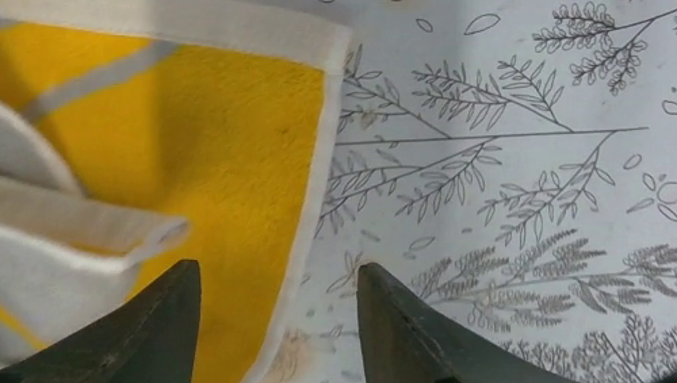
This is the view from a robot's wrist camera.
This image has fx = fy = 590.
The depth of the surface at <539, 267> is 0.22 metres.
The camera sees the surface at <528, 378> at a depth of 0.08 metres.
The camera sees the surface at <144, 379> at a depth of 0.09 metres.
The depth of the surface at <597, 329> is 0.22 metres.
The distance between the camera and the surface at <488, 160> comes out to 0.21 metres.
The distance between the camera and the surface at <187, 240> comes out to 0.20 metres.
